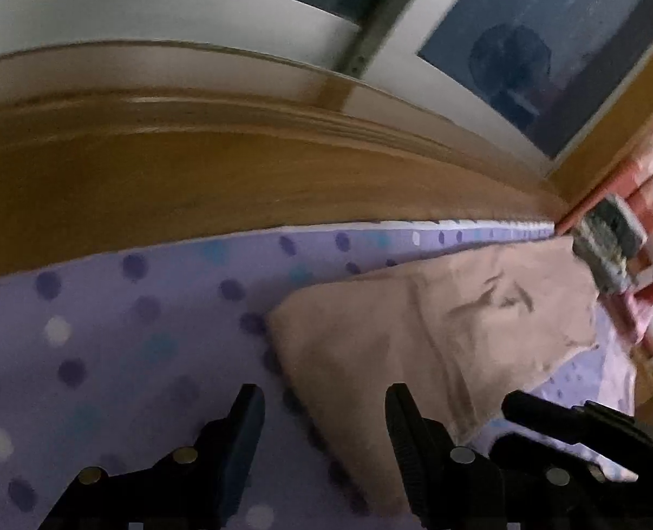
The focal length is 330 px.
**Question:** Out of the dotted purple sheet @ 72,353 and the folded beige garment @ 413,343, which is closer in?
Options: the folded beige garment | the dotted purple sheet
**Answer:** the dotted purple sheet

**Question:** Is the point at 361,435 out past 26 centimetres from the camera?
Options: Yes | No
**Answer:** No

